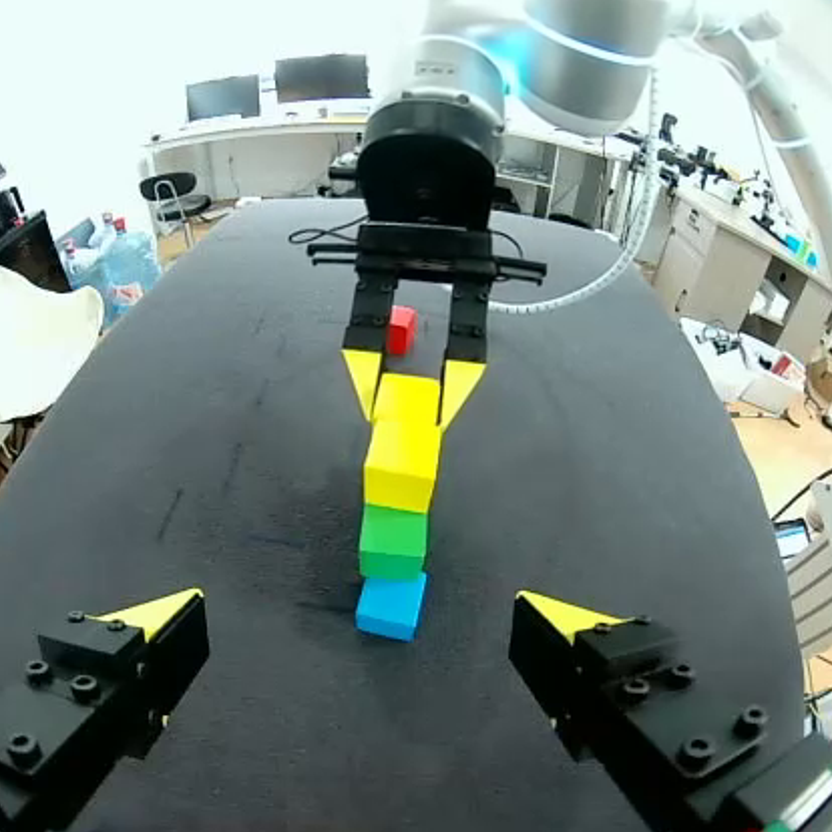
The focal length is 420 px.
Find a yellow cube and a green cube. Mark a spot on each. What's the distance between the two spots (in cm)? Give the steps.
Yellow cube: at (402, 459), depth ≈ 18.4 cm
Green cube: at (392, 535), depth ≈ 19.0 cm
Offset across the image ≈ 3.5 cm
Depth offset = 19.0 - 18.4 = 0.6 cm
Total distance = √(offset across the image² + depth offset²) = √(3.5² + 0.6²) = 3.6 cm
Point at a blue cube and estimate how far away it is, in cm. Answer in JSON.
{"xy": [388, 605], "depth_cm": 19.7}
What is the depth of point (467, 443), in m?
0.304
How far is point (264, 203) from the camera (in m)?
0.666
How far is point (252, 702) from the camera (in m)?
0.190
